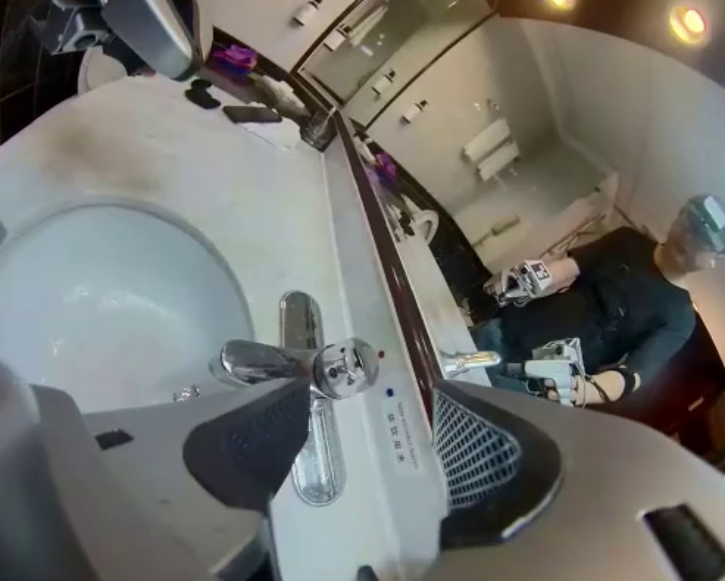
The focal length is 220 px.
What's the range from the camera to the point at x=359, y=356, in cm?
The point at x=359, y=356 sits about 20.5 cm away.
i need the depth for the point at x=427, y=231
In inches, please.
62.4 in or so.
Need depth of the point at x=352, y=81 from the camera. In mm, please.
I'd estimate 892 mm.
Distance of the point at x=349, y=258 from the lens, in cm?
Somewhere near 41.7 cm.
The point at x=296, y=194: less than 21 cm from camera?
No.
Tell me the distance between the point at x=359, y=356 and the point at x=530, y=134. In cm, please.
Roughly 193.2 cm in a straight line.
